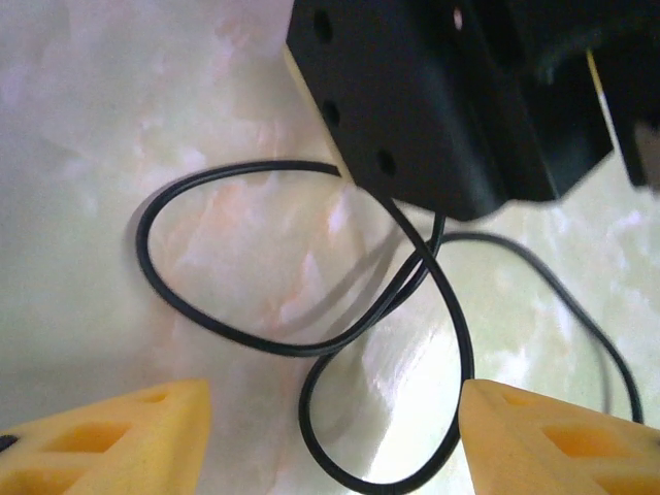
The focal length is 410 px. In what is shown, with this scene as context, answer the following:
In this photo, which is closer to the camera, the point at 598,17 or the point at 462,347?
the point at 598,17

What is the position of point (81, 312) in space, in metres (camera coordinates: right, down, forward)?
(-0.065, 0.017, 0.105)

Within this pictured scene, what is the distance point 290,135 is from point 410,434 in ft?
0.33

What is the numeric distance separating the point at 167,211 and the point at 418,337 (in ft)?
0.28

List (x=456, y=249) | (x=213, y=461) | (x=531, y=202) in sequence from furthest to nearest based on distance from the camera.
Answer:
(x=456, y=249), (x=213, y=461), (x=531, y=202)

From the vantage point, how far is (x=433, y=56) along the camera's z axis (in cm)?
6.3

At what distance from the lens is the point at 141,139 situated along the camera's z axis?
115mm

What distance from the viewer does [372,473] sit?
0.389 ft

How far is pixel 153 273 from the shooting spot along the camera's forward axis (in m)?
0.11

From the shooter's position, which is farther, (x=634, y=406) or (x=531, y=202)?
(x=634, y=406)

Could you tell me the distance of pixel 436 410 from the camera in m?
0.13

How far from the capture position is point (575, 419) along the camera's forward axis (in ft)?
0.23

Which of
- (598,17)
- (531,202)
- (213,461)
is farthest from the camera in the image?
(213,461)

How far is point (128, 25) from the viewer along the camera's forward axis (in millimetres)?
119

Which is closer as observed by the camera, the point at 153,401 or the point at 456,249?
the point at 153,401

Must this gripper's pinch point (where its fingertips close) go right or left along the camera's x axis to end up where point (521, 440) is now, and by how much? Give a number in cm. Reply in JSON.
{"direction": "right", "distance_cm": 3.0}

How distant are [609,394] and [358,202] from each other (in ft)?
0.38

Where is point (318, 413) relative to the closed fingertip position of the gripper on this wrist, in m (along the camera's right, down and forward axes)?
(-0.005, 0.018, 0.022)

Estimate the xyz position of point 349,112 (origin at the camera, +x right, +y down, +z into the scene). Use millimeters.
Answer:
(4, -28, 84)

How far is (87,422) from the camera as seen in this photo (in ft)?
0.23

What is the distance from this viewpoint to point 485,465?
80 millimetres

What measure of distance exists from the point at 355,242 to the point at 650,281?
0.403 feet

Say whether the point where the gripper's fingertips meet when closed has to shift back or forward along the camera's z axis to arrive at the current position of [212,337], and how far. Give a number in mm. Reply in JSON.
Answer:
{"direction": "forward", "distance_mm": 17}

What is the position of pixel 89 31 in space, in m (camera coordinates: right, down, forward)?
(-0.069, -0.062, 0.116)

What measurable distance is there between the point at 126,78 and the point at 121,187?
0.107ft

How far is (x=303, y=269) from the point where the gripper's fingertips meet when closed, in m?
0.04

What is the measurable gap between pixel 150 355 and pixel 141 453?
4.8 centimetres
